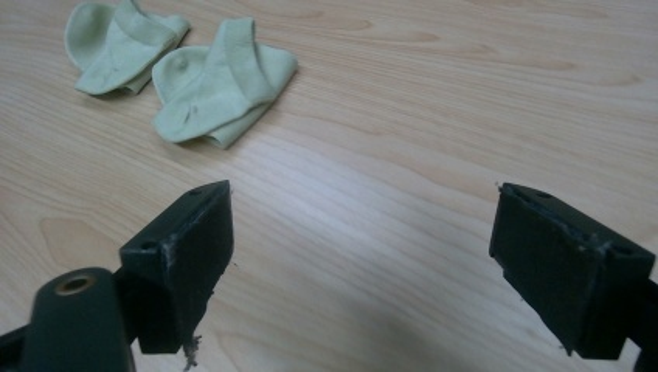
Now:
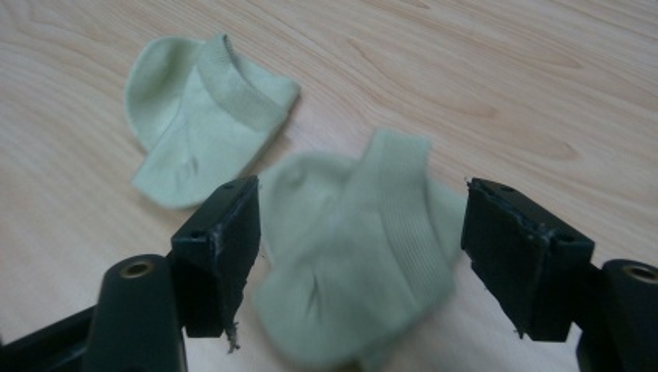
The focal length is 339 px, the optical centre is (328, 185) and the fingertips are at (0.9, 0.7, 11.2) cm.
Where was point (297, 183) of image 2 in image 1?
[182, 67]
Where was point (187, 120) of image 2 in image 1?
[110, 50]
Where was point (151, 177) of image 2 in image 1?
[87, 82]
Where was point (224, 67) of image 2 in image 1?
[132, 14]
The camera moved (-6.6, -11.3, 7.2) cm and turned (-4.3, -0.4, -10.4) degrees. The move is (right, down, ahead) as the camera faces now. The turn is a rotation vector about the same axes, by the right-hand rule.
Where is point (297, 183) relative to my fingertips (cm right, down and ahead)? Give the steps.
Match in image 1: (182, 67)
Lens distortion: small
Corrected for the turn = (182, 67) rotated by (4.3, 0.4, 10.4) degrees = (207, 13)
Shift in y = 13 − 183 = -170 px
Pixels from centre = 13 − 185 = -172 px
Depth = (focal length × move down − pixels from centre × move ahead) / shift = (339 × (-11.3) − (-172) × 7.2) / (-170) = (-3830.7 − (-1238.4)) / (-170) = -2592.3 / (-170) = 15.2 cm
Right of the camera = (x − centre x) × depth / focal length = (297 − 328) × 15.2 / 339 = -1.4 cm
Down from the camera = (y − centre y) × depth / focal length = (183 − 185) × 15.2 / 339 = -0.1 cm
Offset = (right, down, depth) − fingertips = (-1.4, -0.1, 15.2) − (0.9, 0.7, 11.2) = (-2.3, -0.8, 4.0) cm
Would closing now pinch that exact spot? no
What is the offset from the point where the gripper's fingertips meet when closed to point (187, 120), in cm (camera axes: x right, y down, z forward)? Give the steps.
Match in image 1: (110, 50)
Lens distortion: small
Corrected for the turn = (110, 50) rotated by (4.3, 0.4, 10.4) degrees = (136, -18)
Shift in y = -18 − 120 = -138 px
Pixels from centre = -18 − 185 = -203 px
Depth = (focal length × move down − pixels from centre × move ahead) / shift = (339 × (-11.3) − (-203) × 7.2) / (-138) = (-3830.7 − (-1461.6)) / (-138) = -2369.1 / (-138) = 17.2 cm
Right of the camera = (x − centre x) × depth / focal length = (187 − 328) × 17.2 / 339 = -7.2 cm
Down from the camera = (y − centre y) × depth / focal length = (120 − 185) × 17.2 / 339 = -3.3 cm
Offset = (right, down, depth) − fingertips = (-7.2, -3.3, 17.2) − (0.9, 0.7, 11.2) = (-8.1, -4.0, 6.0) cm
Would closing now pinch that exact spot? no
